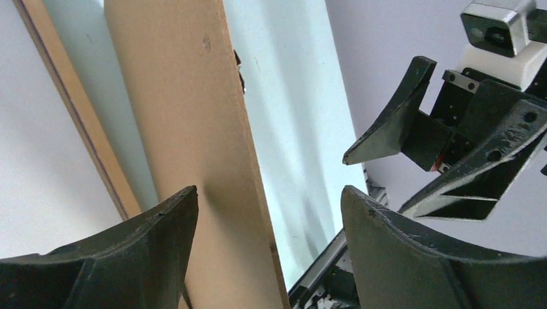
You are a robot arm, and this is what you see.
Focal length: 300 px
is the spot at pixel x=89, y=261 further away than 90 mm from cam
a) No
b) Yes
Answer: a
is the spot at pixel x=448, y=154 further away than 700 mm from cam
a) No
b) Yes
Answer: a
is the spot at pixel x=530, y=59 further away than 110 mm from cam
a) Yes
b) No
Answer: a
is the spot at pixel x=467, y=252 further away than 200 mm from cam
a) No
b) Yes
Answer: a
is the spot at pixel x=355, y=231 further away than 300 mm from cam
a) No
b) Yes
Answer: a
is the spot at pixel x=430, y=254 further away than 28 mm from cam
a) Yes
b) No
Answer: a
